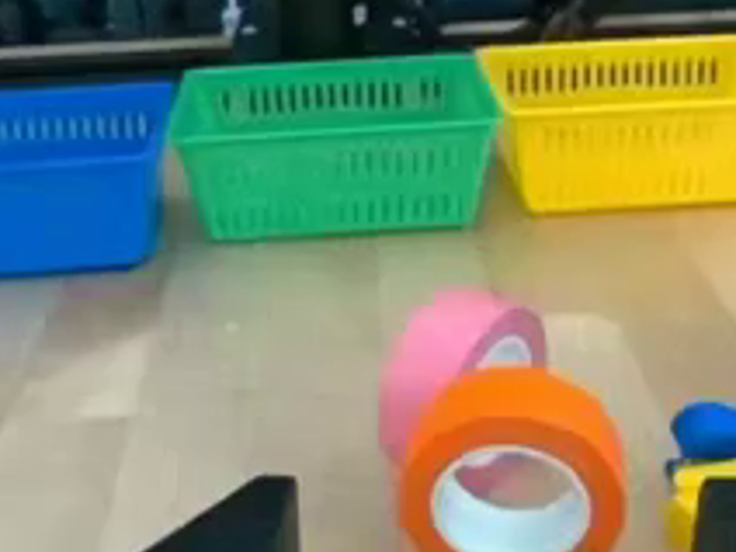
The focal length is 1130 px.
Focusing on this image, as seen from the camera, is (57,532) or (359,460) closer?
(57,532)

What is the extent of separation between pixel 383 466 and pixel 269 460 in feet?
0.128

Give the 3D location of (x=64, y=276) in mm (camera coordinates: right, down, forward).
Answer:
(-137, 1, 512)

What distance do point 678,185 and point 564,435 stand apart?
285 mm

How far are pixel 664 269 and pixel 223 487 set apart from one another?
229 mm

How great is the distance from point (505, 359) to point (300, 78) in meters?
0.278

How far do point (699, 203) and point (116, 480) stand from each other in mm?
320

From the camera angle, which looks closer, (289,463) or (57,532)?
(57,532)

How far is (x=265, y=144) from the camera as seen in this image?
0.499 meters

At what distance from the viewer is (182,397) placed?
41.4 centimetres

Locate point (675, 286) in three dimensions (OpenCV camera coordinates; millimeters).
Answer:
(131, 5, 476)

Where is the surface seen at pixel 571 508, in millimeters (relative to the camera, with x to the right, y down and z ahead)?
(56, 64, 307)

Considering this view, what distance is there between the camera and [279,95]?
57.6 cm

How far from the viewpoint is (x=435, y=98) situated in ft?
1.904

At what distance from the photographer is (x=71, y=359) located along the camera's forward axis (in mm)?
445

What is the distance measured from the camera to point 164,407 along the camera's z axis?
410 millimetres

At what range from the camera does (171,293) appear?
1.615 ft

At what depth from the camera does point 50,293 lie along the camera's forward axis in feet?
1.634

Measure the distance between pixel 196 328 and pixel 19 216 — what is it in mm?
99

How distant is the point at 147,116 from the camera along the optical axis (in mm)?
586
